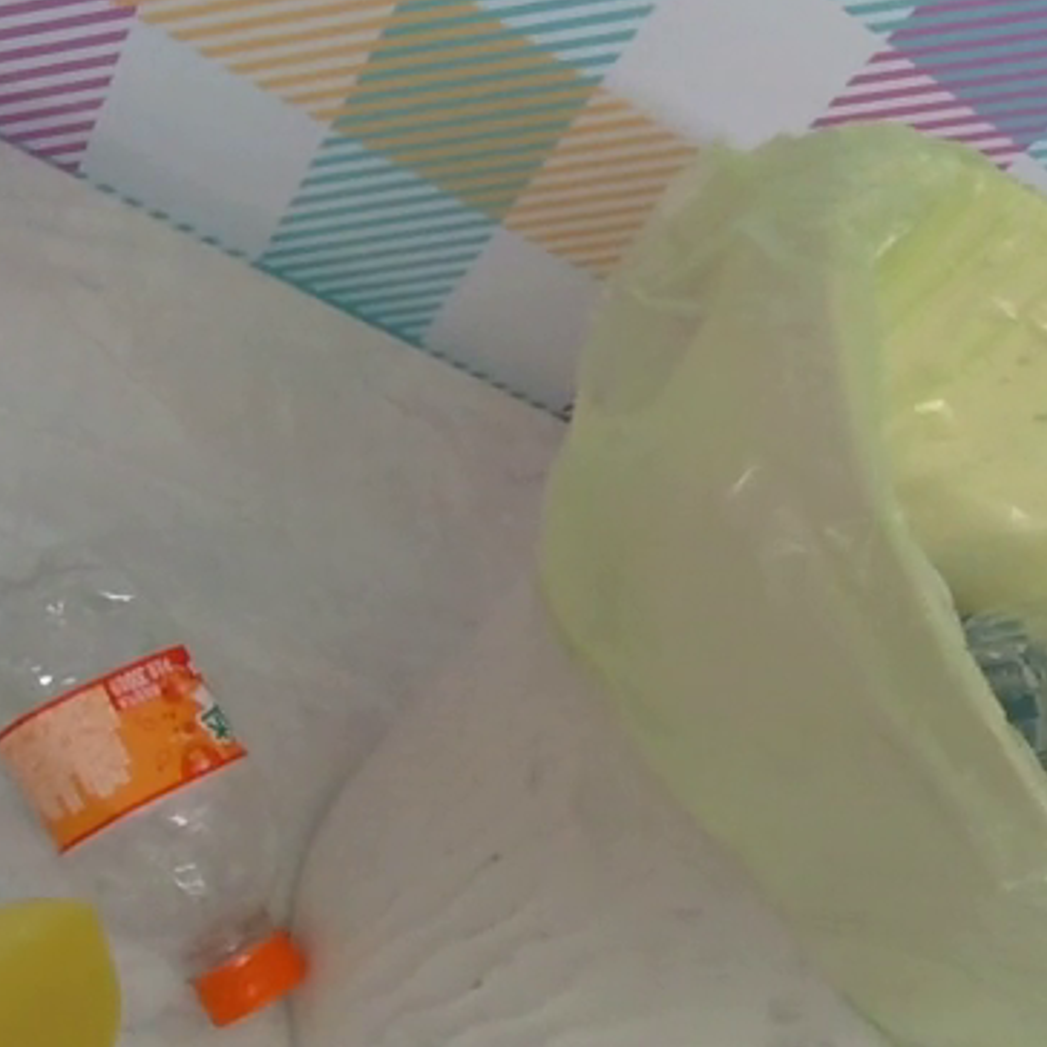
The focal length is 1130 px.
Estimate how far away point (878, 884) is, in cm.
16.6
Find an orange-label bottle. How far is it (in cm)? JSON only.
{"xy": [139, 732], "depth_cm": 33.9}
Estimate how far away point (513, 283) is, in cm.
57.0
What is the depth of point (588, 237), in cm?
55.0
